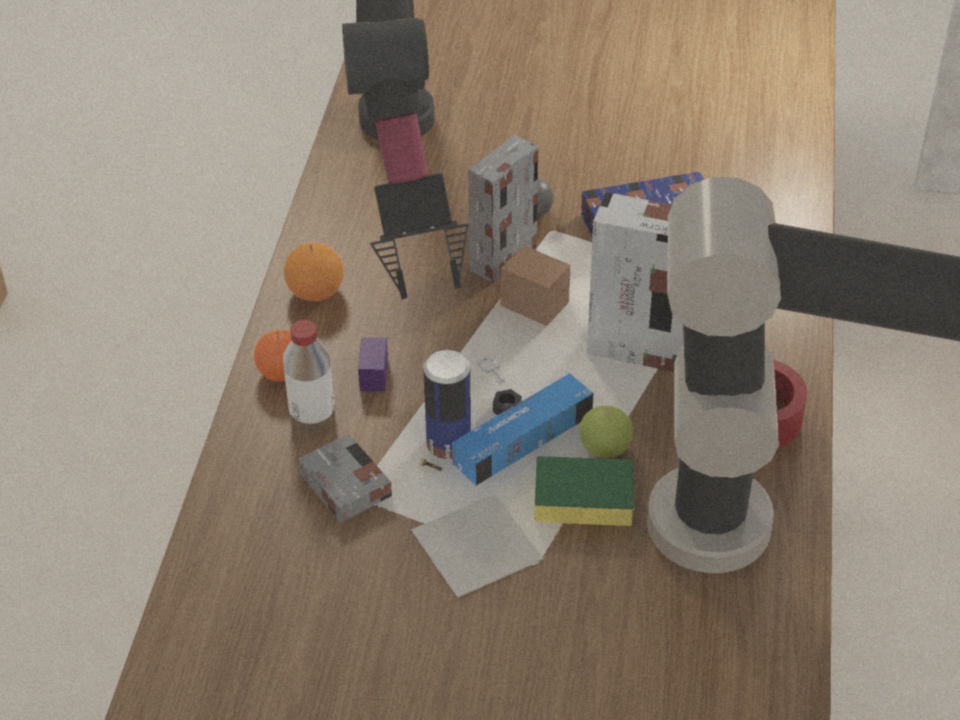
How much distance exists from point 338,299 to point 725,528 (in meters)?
0.618

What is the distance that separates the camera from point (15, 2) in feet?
14.243

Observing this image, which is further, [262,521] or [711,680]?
[262,521]

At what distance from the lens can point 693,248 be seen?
5.249 ft

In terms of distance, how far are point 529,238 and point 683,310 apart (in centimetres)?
64.7

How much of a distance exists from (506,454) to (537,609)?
0.208 meters

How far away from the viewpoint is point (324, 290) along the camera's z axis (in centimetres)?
217.1

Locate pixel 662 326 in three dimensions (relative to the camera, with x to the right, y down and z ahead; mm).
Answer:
(219, -40, 2064)

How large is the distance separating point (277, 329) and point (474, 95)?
55.7cm

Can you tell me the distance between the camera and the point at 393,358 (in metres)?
2.132

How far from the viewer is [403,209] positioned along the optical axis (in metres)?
2.045

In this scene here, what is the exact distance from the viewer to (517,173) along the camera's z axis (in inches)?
84.78

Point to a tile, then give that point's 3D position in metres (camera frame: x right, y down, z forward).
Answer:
(476,545), at (-0.004, 0.207, 1.914)

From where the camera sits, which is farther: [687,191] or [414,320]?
[414,320]

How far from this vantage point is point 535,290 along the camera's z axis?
2.141 metres

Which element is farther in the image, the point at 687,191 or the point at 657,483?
the point at 657,483

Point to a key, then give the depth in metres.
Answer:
(490, 365), 2.117 metres

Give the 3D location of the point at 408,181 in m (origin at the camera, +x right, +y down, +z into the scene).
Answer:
(-0.085, -0.212, 2.040)

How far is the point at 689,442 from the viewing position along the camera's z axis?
5.768 ft
